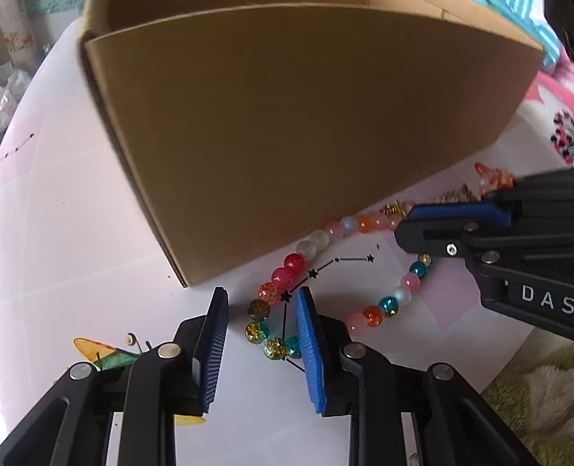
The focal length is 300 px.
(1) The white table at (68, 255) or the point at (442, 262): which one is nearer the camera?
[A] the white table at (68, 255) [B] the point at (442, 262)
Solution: [A] the white table at (68, 255)
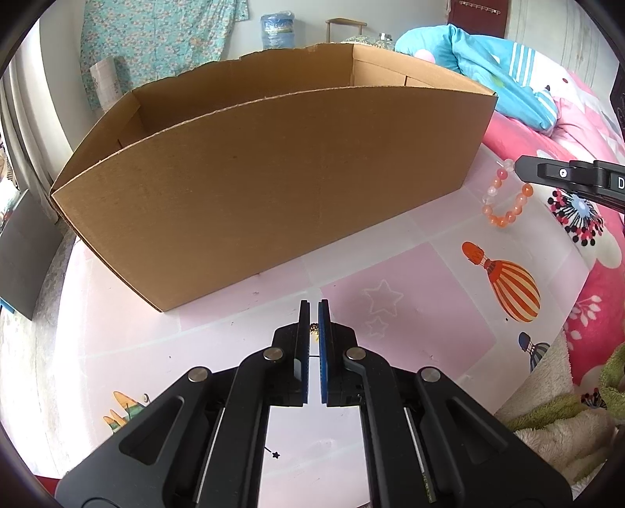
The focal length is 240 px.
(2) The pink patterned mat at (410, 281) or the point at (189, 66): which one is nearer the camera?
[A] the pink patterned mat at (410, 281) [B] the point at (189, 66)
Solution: [A] the pink patterned mat at (410, 281)
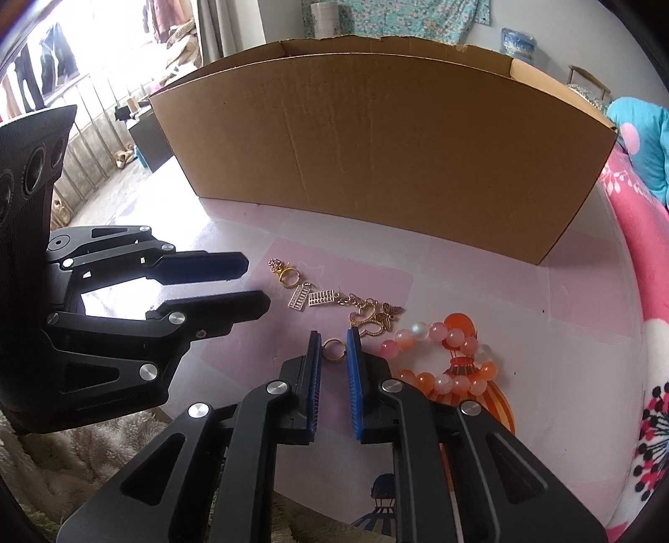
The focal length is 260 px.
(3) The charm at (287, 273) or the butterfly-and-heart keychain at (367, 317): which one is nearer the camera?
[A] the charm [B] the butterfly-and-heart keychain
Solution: [B] the butterfly-and-heart keychain
